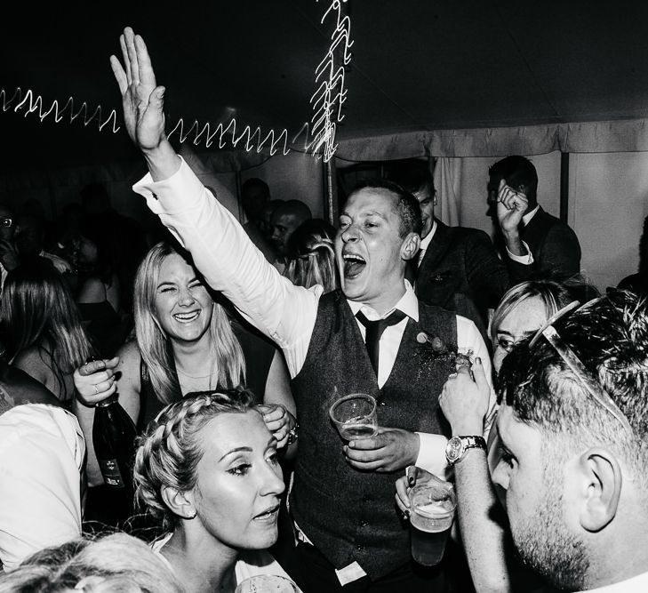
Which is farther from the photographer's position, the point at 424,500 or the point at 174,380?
the point at 174,380

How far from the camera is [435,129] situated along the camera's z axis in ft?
21.7

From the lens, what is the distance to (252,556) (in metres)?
1.85

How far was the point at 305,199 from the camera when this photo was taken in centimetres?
765

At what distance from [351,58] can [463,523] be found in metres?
4.50

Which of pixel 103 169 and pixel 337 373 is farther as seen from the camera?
pixel 103 169

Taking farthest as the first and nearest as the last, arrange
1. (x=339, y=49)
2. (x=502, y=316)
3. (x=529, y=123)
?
1. (x=529, y=123)
2. (x=339, y=49)
3. (x=502, y=316)

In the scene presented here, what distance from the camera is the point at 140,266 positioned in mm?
2422

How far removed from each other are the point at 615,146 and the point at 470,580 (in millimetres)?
4840

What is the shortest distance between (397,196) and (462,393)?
92 centimetres

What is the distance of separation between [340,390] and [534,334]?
1000 mm

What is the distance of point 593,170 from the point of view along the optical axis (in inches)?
245

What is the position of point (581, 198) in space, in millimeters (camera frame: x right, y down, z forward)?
(2704, -1026, 6398)

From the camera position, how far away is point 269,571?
1853 millimetres

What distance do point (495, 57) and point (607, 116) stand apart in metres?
1.51

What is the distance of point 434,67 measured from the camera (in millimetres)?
5164

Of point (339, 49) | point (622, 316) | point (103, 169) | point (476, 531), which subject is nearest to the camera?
point (622, 316)

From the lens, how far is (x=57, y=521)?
4.40 feet

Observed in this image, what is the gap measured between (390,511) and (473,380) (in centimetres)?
65

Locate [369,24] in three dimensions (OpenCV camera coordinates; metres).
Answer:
(0.35, -2.10, 4.70)

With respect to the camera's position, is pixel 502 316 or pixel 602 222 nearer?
pixel 502 316

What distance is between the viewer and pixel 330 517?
2.04 m

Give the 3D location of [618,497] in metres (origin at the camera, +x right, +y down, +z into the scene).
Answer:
(0.45, 0.31, 0.94)
